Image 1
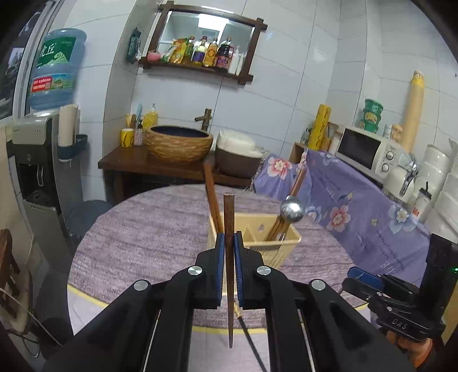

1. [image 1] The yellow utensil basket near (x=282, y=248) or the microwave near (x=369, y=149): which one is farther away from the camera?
the microwave
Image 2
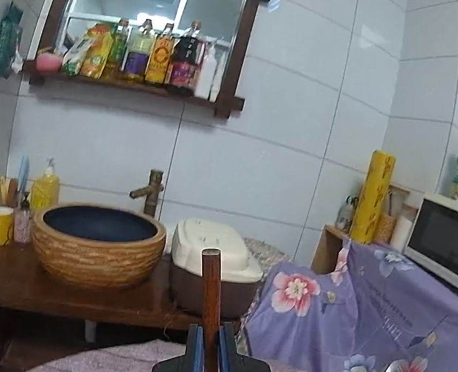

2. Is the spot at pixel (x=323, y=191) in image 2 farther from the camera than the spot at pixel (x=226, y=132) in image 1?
yes
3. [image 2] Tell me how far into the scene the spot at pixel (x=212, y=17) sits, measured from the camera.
109.9 cm
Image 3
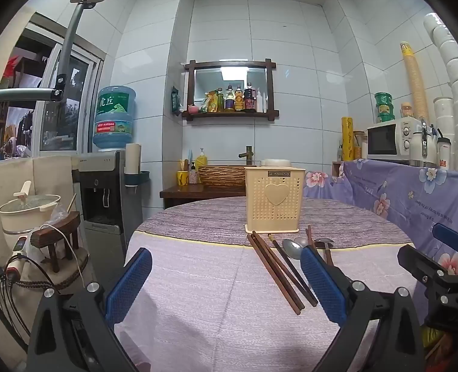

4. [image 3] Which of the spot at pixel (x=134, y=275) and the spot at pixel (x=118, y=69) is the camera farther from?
the spot at pixel (x=118, y=69)
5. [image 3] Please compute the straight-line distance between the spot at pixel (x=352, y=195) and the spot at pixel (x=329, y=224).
80.3 cm
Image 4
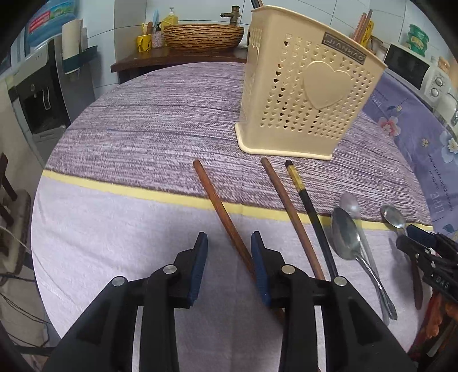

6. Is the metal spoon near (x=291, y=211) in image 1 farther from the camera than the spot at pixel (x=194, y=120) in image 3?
no
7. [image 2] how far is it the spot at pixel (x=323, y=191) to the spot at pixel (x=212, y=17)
81.6 cm
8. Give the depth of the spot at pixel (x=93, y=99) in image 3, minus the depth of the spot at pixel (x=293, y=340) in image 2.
13.6 cm
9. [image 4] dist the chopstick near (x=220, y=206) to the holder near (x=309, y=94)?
13.0 cm
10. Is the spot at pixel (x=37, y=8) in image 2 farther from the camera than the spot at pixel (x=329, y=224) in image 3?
yes
